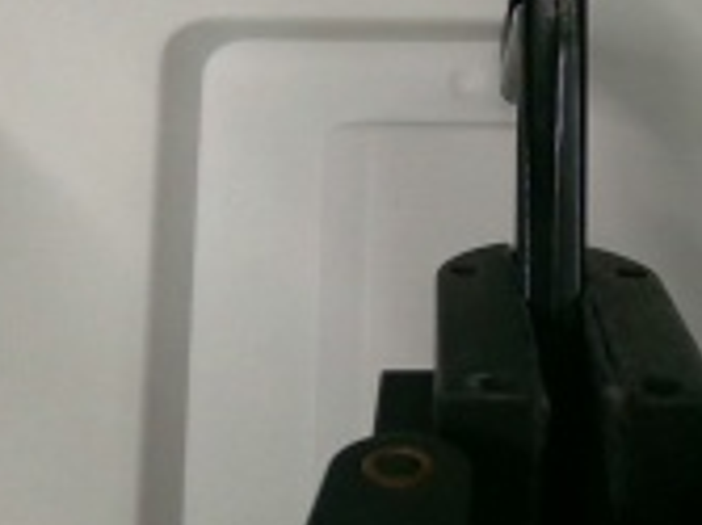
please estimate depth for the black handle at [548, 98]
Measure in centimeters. 8.9cm.
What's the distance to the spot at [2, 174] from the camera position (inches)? 6.5in.
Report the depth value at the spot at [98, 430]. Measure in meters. 0.158m.
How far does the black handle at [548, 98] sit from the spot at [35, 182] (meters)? 0.105m.
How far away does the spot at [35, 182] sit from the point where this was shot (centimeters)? 16.5cm.
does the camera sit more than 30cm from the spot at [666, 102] No.
